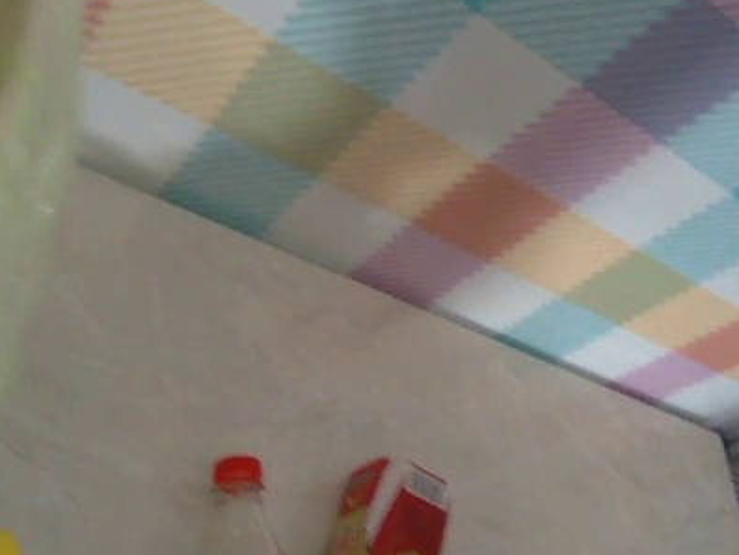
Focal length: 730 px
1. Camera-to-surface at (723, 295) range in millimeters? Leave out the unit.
666
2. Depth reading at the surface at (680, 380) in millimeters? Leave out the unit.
808
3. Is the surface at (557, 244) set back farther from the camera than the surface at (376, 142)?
Yes.
